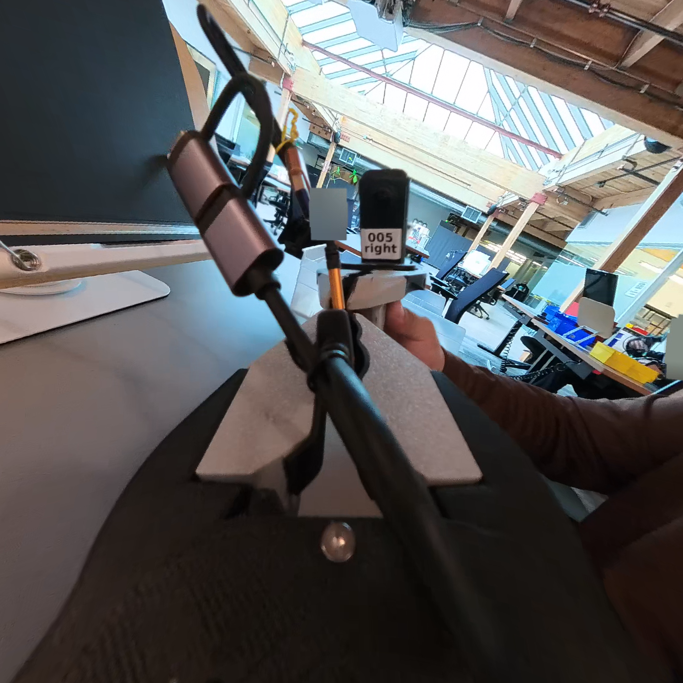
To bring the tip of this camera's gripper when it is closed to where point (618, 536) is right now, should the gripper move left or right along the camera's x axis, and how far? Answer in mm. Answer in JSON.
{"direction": "right", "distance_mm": 287}

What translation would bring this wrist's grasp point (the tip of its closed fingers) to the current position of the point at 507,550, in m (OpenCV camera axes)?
(0.029, 0.050, -0.103)

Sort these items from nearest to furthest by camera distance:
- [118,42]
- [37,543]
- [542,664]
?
[542,664] → [37,543] → [118,42]

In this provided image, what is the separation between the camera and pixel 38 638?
0.369 feet

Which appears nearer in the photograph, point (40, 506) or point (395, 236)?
point (40, 506)

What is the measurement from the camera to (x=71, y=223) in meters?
0.195

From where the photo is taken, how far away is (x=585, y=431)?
0.354m

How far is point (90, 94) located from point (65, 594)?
12.39 inches

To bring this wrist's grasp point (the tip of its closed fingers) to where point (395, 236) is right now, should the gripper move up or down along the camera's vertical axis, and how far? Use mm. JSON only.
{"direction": "up", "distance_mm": 87}

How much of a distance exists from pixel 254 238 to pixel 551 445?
433 mm

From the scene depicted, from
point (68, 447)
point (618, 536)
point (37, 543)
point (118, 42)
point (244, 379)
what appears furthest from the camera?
point (618, 536)

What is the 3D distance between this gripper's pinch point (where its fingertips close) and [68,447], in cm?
18.4

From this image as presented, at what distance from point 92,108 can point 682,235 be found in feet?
21.038

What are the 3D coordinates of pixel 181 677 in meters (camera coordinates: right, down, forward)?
(-0.021, 0.043, 0.037)

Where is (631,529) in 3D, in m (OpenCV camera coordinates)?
(0.295, 0.191, 0.291)

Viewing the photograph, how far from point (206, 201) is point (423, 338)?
21.8cm

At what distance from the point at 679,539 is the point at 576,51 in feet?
15.231

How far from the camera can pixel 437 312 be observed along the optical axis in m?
0.629

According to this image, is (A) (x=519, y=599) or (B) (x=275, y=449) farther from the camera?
(B) (x=275, y=449)

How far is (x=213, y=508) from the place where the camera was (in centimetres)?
5.8

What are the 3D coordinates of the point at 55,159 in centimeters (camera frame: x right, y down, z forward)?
(-18.8, -12.0, 18.9)

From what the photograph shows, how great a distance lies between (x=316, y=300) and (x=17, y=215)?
0.346 m

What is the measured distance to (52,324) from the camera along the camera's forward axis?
0.801 ft

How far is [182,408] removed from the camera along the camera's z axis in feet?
0.760

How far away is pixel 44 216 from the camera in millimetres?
181

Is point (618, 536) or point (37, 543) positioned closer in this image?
point (37, 543)

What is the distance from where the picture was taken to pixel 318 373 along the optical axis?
7.3 centimetres
